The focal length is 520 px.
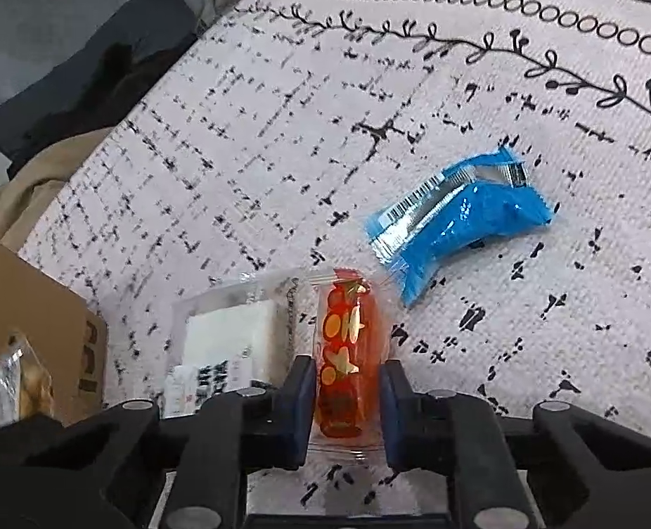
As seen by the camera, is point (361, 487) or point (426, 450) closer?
point (426, 450)

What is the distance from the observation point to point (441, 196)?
184 mm

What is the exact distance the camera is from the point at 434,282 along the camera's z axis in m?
0.189

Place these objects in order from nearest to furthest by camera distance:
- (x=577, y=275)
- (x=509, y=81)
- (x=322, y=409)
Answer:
1. (x=322, y=409)
2. (x=577, y=275)
3. (x=509, y=81)

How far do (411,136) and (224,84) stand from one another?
204mm

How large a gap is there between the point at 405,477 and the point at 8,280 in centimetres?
22.9

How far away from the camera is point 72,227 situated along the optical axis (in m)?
0.425

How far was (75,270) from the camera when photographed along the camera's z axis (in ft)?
1.251

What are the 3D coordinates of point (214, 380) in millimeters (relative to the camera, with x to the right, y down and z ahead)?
(-43, 45, 198)

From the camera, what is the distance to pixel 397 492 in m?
0.157

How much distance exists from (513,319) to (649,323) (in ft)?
0.152

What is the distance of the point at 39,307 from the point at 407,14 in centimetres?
26.8

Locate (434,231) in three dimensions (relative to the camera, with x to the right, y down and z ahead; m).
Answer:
(0.038, -0.011, 0.180)

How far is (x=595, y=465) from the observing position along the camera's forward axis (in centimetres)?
6.5

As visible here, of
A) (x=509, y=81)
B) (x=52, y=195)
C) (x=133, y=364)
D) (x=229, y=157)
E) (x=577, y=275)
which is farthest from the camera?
(x=52, y=195)

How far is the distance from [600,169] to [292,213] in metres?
0.142

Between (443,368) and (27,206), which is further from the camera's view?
(27,206)

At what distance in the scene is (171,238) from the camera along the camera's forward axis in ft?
1.010

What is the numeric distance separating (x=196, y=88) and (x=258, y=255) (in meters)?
0.218

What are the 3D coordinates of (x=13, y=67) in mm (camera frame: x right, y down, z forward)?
(-1114, -675, 1519)

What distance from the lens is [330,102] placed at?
286mm

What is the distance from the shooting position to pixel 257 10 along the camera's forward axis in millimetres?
414
